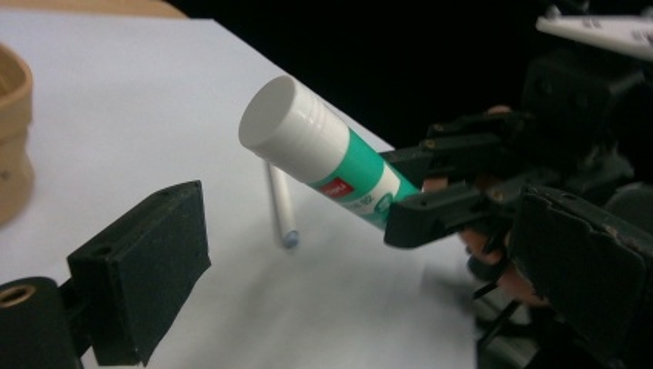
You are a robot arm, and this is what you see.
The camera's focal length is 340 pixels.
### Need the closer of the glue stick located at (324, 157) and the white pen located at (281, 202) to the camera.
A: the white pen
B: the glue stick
B

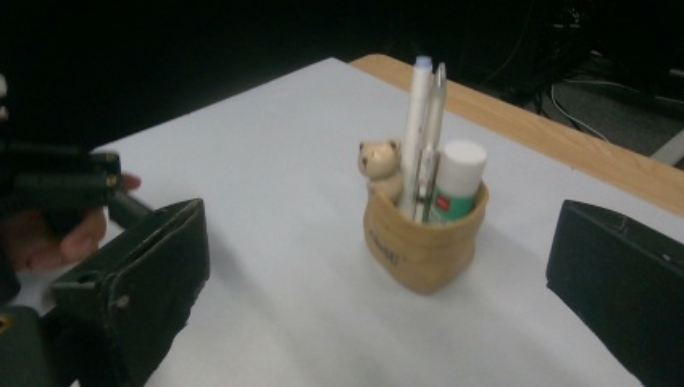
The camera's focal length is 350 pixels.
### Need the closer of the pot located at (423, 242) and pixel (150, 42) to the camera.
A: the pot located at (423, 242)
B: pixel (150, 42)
A

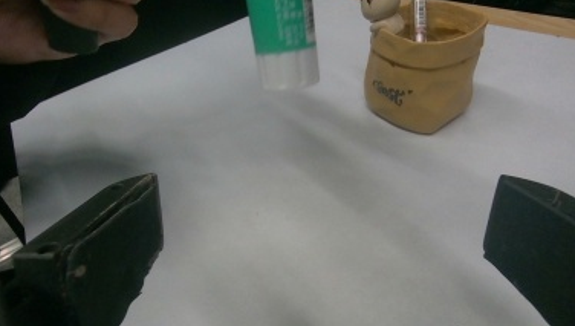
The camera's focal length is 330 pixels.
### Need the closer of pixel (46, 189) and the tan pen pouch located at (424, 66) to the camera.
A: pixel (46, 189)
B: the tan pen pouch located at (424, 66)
B

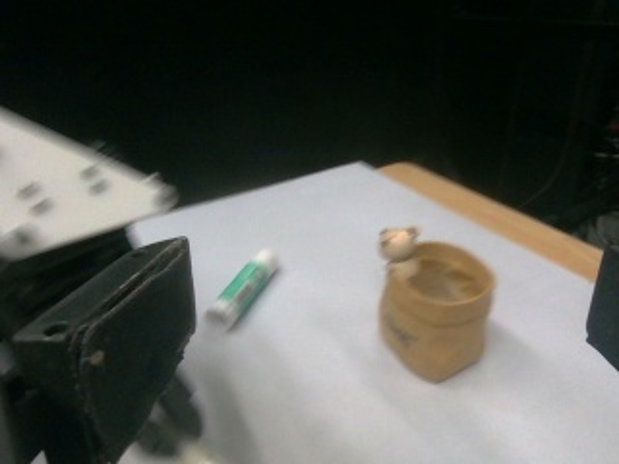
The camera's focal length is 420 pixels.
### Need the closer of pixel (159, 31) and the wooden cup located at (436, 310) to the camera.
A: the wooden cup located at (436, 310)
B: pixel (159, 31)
A

